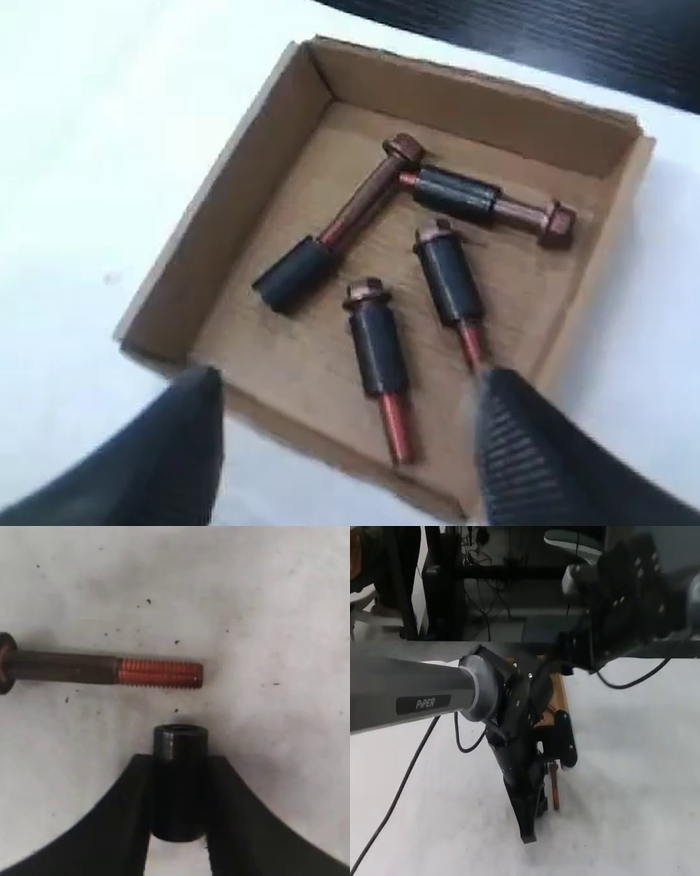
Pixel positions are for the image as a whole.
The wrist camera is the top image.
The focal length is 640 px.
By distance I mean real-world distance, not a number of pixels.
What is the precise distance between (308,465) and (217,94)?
189 mm

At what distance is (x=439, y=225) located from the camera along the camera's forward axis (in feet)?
0.855

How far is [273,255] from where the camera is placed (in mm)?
290

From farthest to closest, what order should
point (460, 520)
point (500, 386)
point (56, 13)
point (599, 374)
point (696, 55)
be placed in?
point (56, 13) > point (696, 55) > point (599, 374) > point (460, 520) > point (500, 386)

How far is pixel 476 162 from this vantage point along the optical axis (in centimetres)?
28.2

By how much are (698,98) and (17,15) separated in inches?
14.84

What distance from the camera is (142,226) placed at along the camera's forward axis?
31.3 centimetres

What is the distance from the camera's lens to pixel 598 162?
25.4 cm

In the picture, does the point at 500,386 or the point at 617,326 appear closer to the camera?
the point at 500,386

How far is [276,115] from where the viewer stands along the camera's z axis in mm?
285

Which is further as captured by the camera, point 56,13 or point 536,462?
point 56,13

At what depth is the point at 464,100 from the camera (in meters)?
0.265

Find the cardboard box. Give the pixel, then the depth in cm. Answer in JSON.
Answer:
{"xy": [460, 95], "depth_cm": 26.4}

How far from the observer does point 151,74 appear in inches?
13.65

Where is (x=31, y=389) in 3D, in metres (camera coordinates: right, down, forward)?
(-0.144, 0.056, 0.297)

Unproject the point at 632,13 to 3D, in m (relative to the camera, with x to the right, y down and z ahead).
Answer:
(0.130, -0.115, 0.294)

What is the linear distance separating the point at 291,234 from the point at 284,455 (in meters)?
0.094
